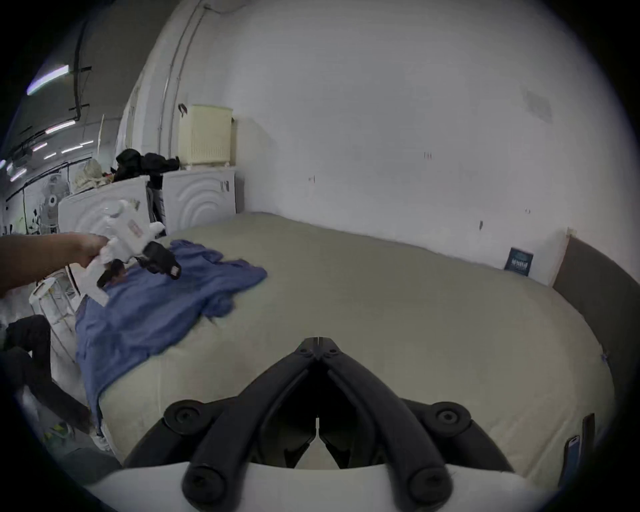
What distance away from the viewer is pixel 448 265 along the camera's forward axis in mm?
672

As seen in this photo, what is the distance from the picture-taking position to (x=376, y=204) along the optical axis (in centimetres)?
95.2

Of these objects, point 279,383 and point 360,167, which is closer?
point 279,383

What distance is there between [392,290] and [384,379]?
274mm

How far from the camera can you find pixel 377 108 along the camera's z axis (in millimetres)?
756

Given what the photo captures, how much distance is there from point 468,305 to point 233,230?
3.283 feet

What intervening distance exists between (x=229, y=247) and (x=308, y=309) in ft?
1.482

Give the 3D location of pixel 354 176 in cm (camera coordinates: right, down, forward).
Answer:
(18.4, -42.9, 95.6)

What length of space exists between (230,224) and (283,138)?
65.4cm

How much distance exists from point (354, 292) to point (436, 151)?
80.0 cm

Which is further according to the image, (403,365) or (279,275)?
(279,275)

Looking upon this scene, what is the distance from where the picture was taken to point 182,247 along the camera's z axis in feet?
1.999

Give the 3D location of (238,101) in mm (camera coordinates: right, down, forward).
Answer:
(-663, -1258, 1107)

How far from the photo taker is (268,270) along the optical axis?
0.541 metres

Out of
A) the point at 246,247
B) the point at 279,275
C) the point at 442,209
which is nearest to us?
the point at 279,275

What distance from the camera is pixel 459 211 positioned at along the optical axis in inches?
29.64

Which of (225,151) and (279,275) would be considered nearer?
(279,275)

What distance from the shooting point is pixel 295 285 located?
478mm

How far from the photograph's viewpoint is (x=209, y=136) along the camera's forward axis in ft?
3.334

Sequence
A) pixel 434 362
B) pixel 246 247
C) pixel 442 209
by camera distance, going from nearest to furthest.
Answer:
1. pixel 434 362
2. pixel 246 247
3. pixel 442 209

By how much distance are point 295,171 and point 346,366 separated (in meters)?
1.199

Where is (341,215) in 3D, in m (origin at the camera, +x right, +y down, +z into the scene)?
(0.125, -0.234, 1.066)

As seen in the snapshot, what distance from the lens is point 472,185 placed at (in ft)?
2.227
